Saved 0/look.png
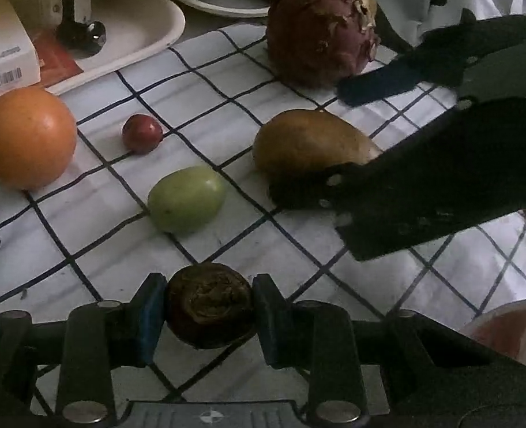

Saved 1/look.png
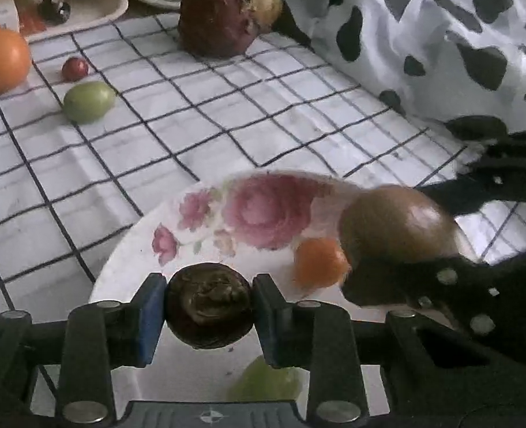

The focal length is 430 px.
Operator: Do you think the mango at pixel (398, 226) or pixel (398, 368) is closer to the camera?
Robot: pixel (398, 368)
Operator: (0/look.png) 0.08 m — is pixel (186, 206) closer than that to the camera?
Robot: no
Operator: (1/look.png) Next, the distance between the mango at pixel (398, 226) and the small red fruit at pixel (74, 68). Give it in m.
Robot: 0.279 m
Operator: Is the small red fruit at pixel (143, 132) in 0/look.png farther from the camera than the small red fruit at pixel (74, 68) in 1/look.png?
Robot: no
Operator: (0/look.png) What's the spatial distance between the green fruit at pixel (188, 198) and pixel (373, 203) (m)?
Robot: 0.084 m
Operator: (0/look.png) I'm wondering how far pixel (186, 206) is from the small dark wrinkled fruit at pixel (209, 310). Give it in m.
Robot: 0.068 m
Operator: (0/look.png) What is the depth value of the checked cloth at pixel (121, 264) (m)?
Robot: 0.190 m
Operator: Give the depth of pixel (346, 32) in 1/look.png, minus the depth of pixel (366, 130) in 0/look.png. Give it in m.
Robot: 0.138 m
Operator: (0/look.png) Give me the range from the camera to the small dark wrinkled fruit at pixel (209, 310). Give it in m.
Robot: 0.136 m
